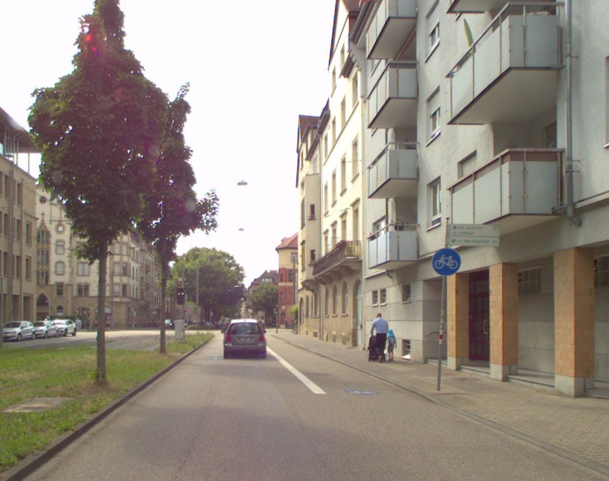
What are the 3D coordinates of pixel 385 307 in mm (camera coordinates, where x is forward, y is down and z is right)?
(22169, 2923, 3316)

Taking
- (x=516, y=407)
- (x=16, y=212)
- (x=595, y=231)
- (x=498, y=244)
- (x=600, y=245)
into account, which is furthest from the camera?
(x=16, y=212)

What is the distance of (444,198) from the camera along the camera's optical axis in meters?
16.6

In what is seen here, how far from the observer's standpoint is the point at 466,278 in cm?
1547

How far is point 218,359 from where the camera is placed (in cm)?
1912

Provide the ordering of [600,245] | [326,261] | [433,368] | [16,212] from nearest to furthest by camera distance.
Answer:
[600,245] → [433,368] → [326,261] → [16,212]

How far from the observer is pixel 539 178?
10.8m

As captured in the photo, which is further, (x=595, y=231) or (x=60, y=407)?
(x=595, y=231)

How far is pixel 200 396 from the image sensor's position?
9.35 m

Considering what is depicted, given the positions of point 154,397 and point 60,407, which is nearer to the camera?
point 60,407

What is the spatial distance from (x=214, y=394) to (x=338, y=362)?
384 inches

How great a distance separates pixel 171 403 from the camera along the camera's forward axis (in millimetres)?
8529

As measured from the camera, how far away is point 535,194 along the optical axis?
1073 cm

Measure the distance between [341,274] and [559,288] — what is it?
21133 millimetres

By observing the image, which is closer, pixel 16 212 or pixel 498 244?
pixel 498 244

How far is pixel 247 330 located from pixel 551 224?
11.8 m

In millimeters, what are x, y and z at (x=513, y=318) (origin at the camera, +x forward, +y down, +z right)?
(12771, 1900, 4894)

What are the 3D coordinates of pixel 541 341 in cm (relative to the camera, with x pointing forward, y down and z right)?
(1347, 258, 586)

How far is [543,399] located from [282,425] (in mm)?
5495

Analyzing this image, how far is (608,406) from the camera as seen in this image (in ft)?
29.0

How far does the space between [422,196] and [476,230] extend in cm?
726

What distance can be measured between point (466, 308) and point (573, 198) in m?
8.21

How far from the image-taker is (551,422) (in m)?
7.80
